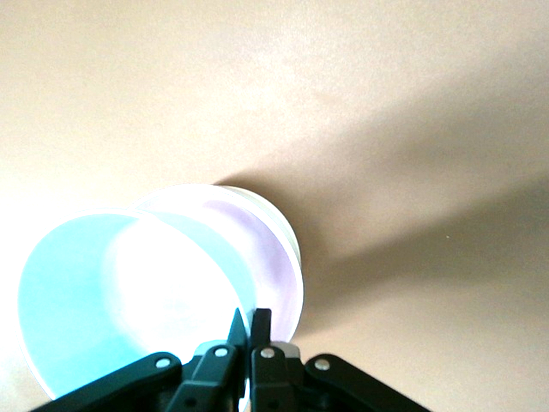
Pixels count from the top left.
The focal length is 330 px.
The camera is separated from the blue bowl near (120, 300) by 18.9 centimetres.
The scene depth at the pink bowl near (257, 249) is 22.6 centimetres.
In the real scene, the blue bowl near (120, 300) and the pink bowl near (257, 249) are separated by 8.9 centimetres, point to point.
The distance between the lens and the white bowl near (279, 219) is 21.4 centimetres.
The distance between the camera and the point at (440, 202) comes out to 19.4 centimetres.
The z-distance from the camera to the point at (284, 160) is 21.5 centimetres.
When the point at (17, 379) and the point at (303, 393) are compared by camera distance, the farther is the point at (17, 379).
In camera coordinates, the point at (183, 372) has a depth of 11.1 centimetres.
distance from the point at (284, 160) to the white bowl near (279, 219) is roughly 3.8 centimetres
